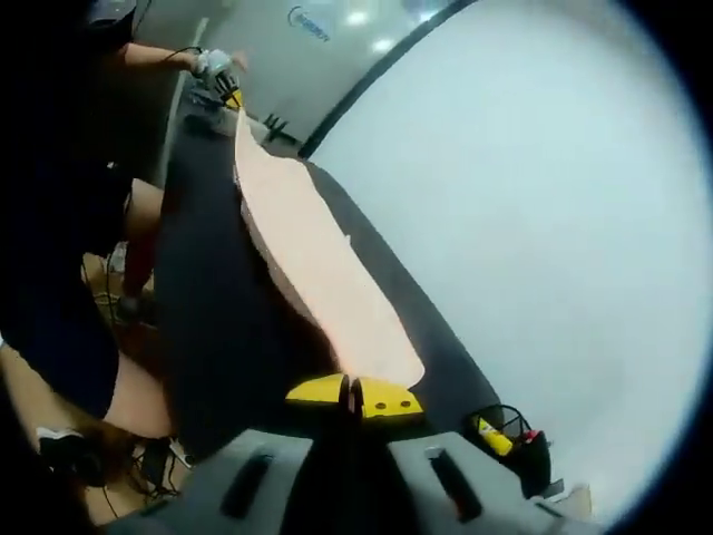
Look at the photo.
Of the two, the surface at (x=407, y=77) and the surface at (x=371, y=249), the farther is the surface at (x=407, y=77).
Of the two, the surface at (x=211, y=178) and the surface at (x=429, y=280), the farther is the surface at (x=429, y=280).
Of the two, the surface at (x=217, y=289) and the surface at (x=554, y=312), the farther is the surface at (x=554, y=312).
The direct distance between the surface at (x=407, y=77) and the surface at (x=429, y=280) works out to 92.1 cm.
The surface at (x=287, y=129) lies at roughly 98.6 cm from the camera.
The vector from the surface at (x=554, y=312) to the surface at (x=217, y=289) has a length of 73.2 cm.
